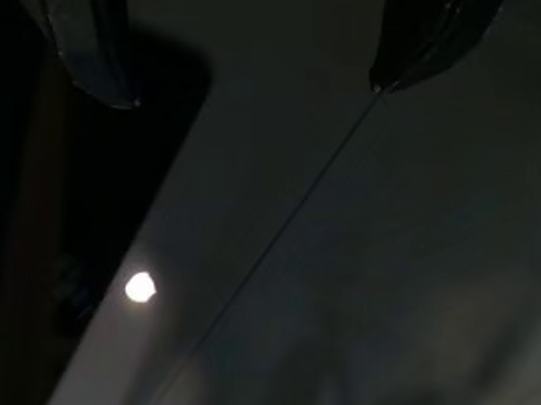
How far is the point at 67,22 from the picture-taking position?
79mm

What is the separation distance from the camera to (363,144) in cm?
95.0

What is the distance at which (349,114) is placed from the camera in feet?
3.003

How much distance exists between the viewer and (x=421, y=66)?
99 mm

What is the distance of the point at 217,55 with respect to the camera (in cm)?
85.2

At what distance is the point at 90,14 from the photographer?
0.258 ft

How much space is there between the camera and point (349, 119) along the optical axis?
0.919 m
